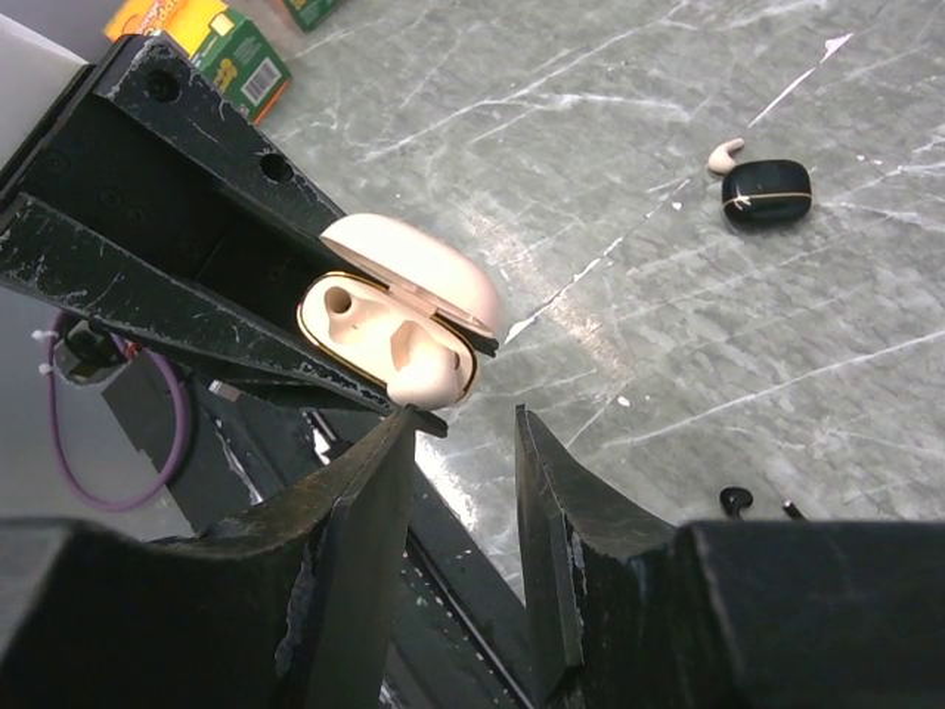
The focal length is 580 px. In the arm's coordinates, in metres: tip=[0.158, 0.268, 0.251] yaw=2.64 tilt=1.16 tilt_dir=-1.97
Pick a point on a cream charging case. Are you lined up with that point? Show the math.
Cream charging case: at (386, 328)
Spot straight below the gripper: (570, 476)
Error right in the picture: about -0.022 m
Error up in the picture: about 0.027 m
Picture right, in the arm's axes = (cos(yaw), sin(yaw)) = (cos(2.64), sin(2.64)) = (-0.877, 0.481)
Picture up, in the arm's axes = (-sin(yaw), cos(yaw)) = (-0.481, -0.877)
Move = error right * picture right + error up * picture up = -0.022 * (-0.877, 0.481) + 0.027 * (-0.481, -0.877) = (0.006, -0.034) m
Target = tip + move = (0.158, 0.268) + (0.006, -0.034) = (0.164, 0.234) m
Distance to move = sqrt(0.006^2 + (-0.034)^2) = 0.035 m
Lined up (within 0.02 m)? 0.035 >= 0.02, so no
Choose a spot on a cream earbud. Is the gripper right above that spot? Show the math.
Cream earbud: at (719, 163)
Spot straight below the gripper: (570, 476)
Error right in the picture: about 0.112 m
Error up in the picture: about 0.206 m
Picture right, in the arm's axes = (cos(yaw), sin(yaw)) = (cos(2.64), sin(2.64)) = (-0.877, 0.481)
Picture up, in the arm's axes = (-sin(yaw), cos(yaw)) = (-0.481, -0.877)
Move = error right * picture right + error up * picture up = 0.112 * (-0.877, 0.481) + 0.206 * (-0.481, -0.877) = (-0.197, -0.127) m
Target = tip + move = (0.158, 0.268) + (-0.197, -0.127) = (-0.039, 0.141) m
Distance to move = sqrt((-0.197)^2 + (-0.127)^2) = 0.234 m
Lined up (within 0.02 m)? 0.234 >= 0.02, so no
